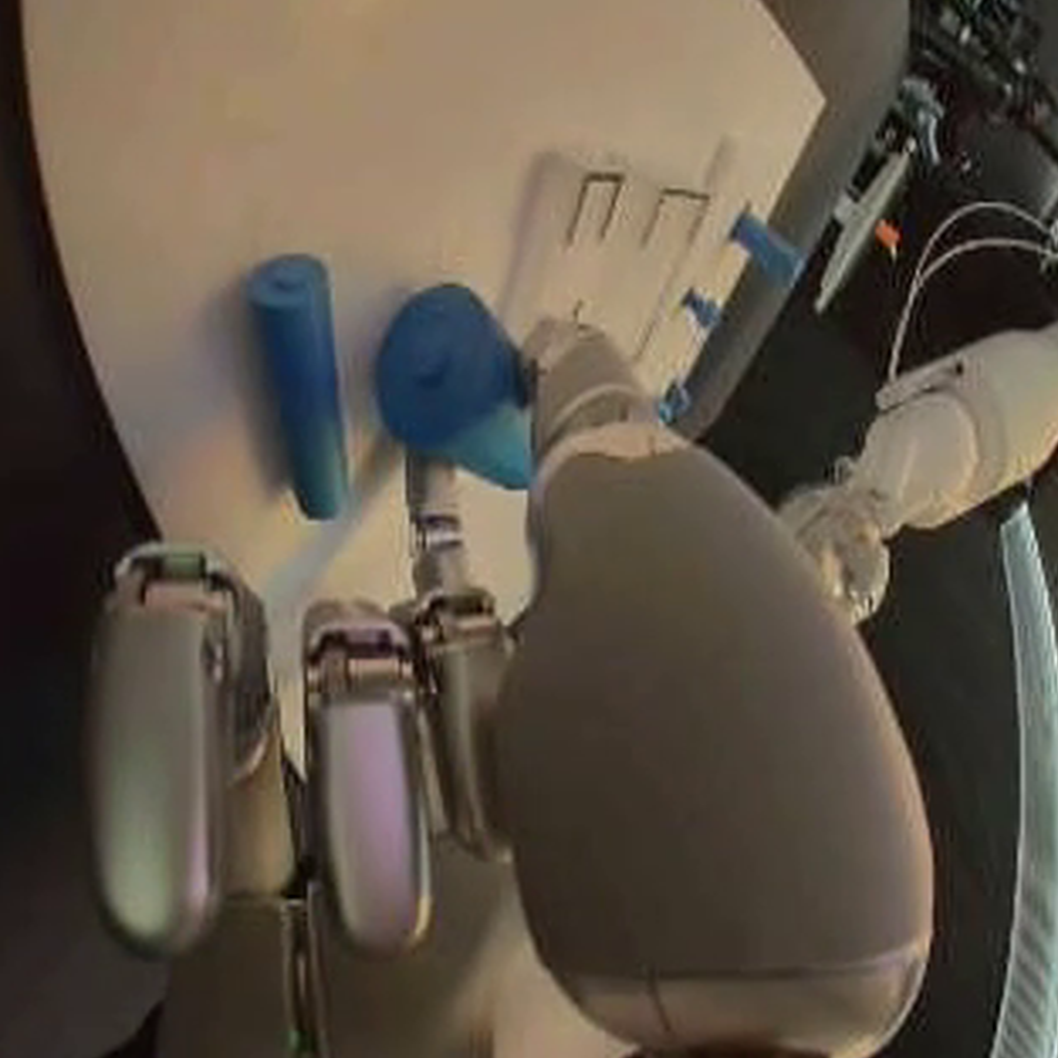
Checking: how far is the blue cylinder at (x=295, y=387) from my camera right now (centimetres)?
Around 7.9 centimetres.
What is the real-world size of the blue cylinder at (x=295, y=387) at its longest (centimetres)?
It's 5.0 centimetres long.
